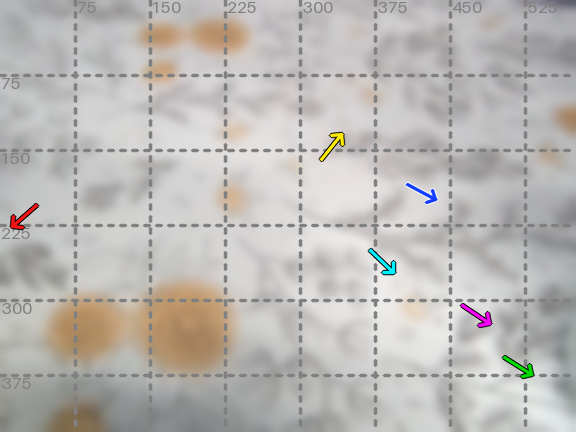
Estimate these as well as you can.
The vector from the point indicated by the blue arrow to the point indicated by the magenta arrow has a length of 6 cm.
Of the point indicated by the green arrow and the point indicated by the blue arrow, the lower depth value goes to the point indicated by the green arrow.
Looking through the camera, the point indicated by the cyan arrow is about 21 cm away.
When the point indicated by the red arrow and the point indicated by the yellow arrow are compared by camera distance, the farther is the point indicated by the yellow arrow.
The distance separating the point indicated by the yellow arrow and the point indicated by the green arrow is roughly 14 cm.
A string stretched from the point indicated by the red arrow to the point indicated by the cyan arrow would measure 17 cm.
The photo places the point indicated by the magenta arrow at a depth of 21 cm.
